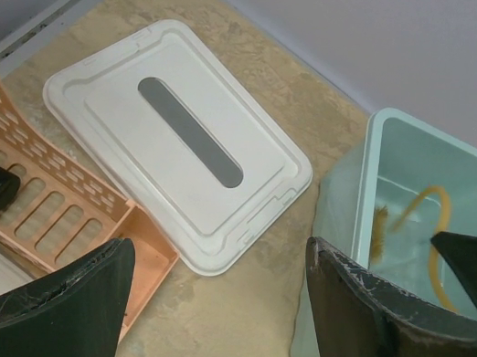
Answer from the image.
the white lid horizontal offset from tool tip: Left 0.06 m.
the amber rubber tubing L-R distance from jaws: Right 0.26 m.
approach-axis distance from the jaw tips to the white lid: 0.27 m.
